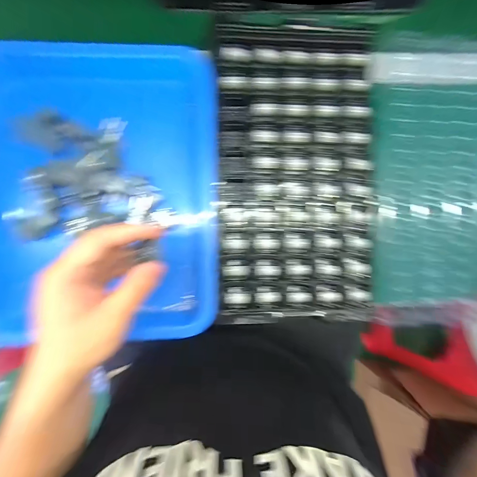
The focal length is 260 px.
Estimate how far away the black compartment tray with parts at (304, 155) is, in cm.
31.9
